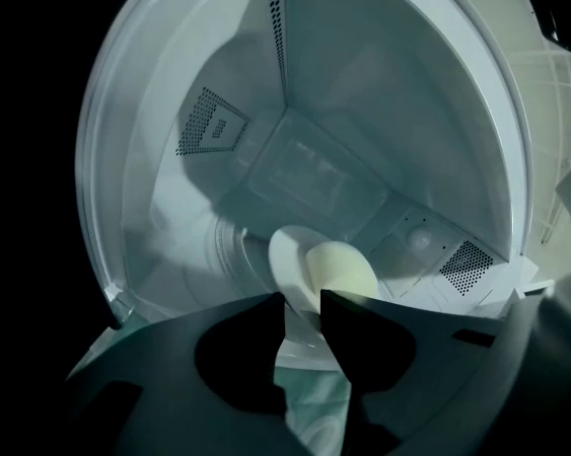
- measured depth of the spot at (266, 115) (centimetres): 20
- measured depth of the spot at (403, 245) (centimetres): 21
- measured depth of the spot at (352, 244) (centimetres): 34
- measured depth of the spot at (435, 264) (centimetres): 15
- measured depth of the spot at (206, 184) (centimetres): 17
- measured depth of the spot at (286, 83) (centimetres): 13
